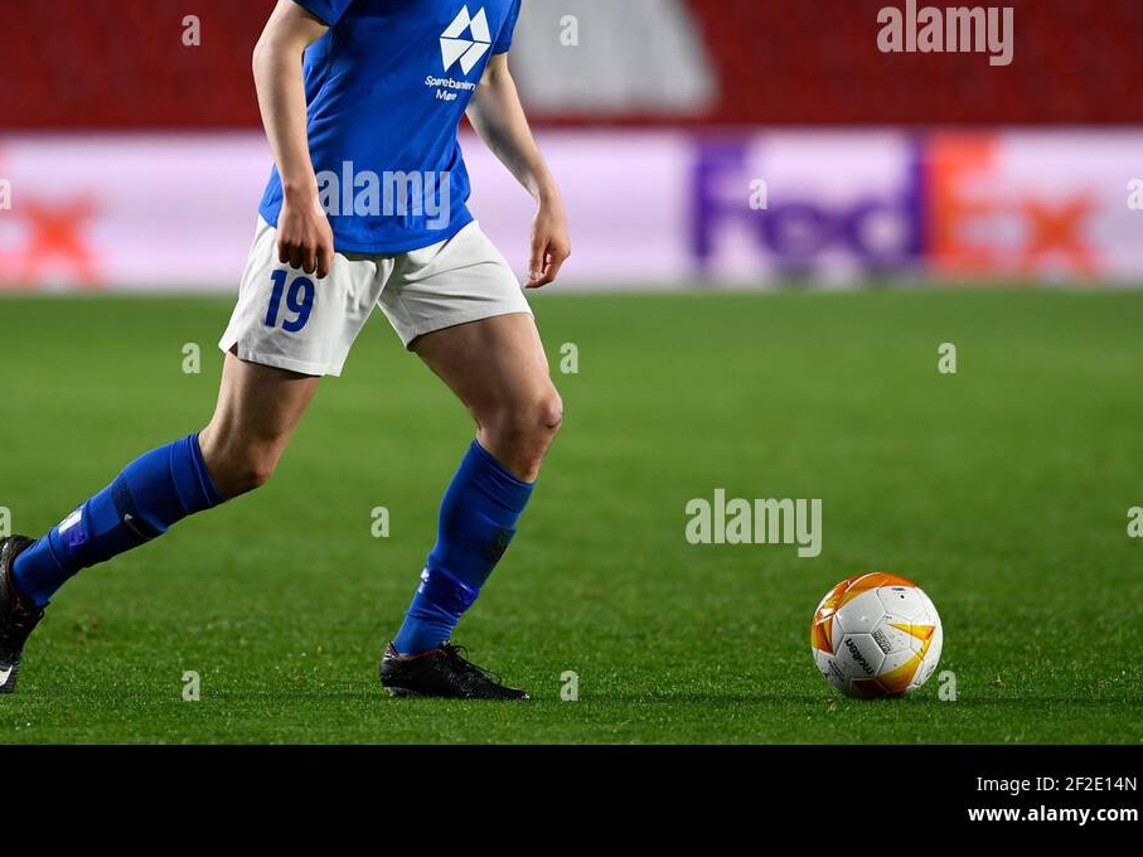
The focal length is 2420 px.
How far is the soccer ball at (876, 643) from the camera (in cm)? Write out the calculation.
Endpoints: (809, 635), (943, 635)
True size ≈ 30.1 cm
Size in the image = 943 - 809 = 134 px
Distance = focal length × true size / size in the image = 2420 × 30.1 / 134 = 543.6 cm
